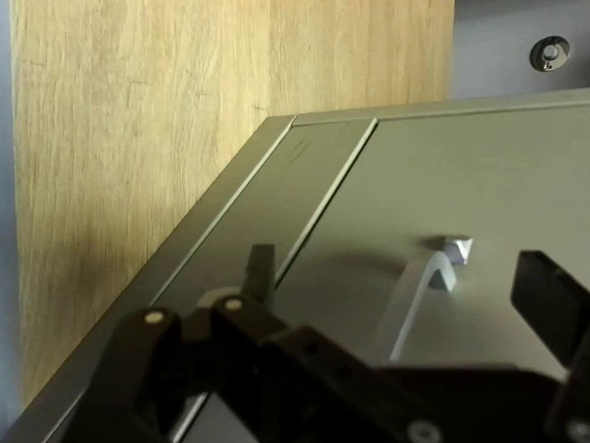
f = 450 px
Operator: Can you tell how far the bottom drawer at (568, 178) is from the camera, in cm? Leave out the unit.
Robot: 23.0
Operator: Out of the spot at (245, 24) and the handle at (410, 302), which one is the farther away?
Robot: spot at (245, 24)
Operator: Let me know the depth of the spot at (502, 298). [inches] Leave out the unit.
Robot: 7.9
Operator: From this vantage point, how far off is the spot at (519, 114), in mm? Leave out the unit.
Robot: 282
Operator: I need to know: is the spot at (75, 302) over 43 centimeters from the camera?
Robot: no
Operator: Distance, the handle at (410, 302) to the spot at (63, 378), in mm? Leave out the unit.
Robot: 233
